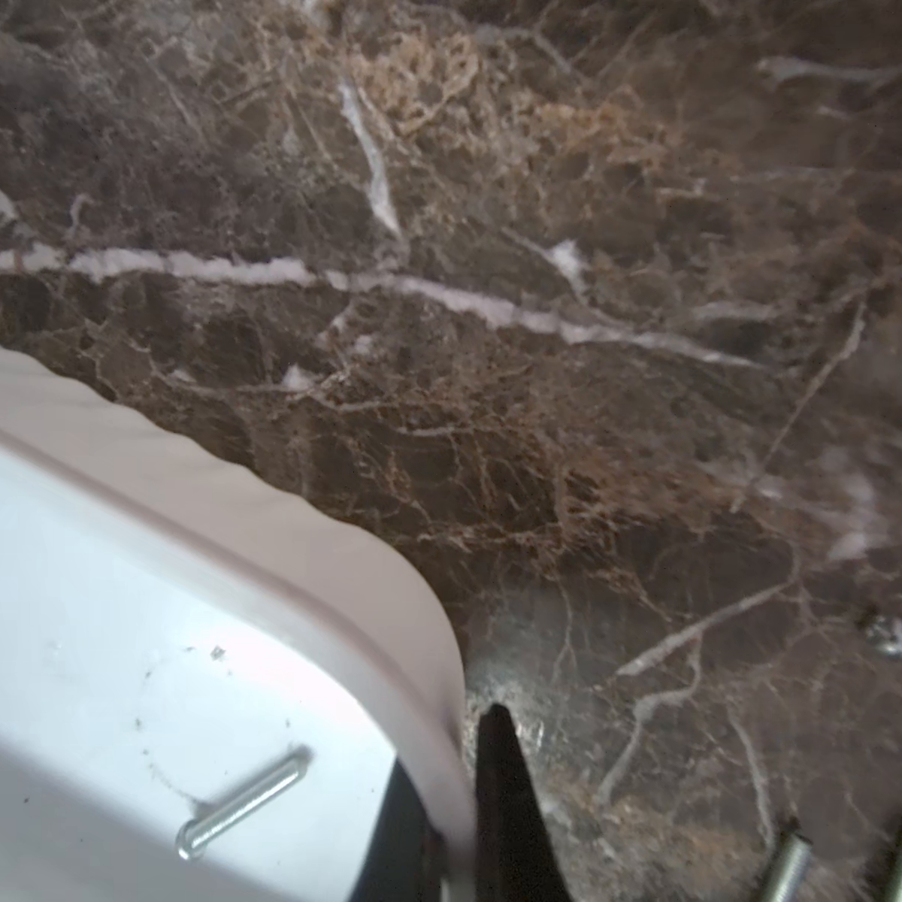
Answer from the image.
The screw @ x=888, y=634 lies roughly 0.10 metres from the fingertips.
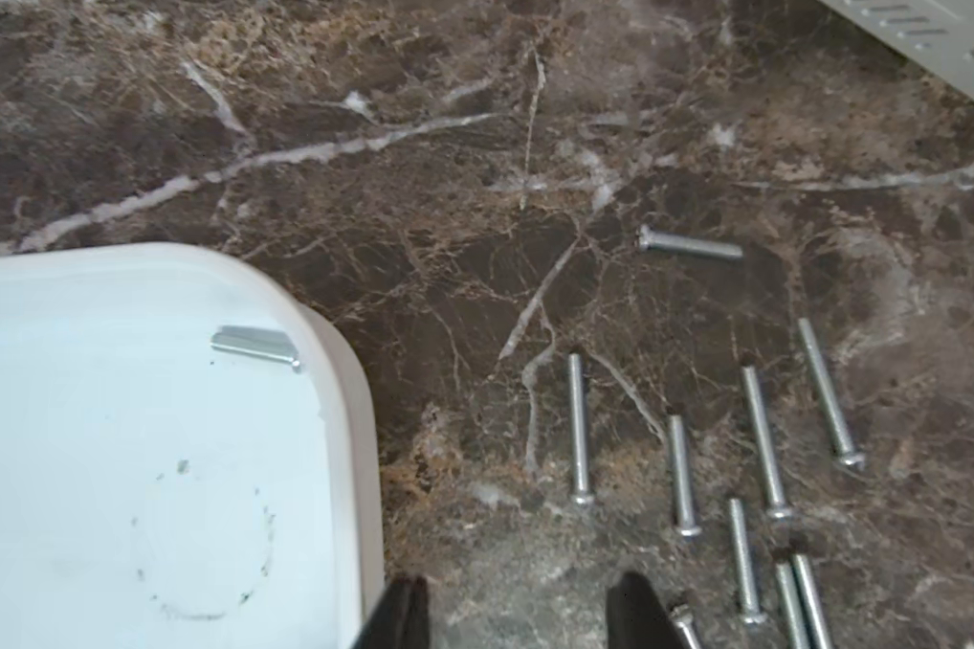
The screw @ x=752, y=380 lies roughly 0.13 metres from the fingertips.
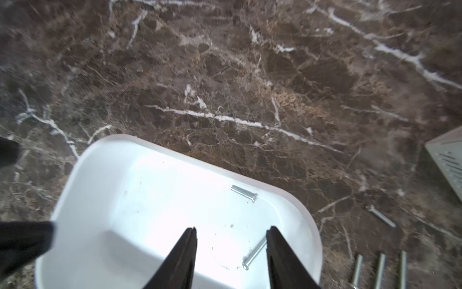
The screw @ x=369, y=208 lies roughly 0.20 metres from the fingertips.
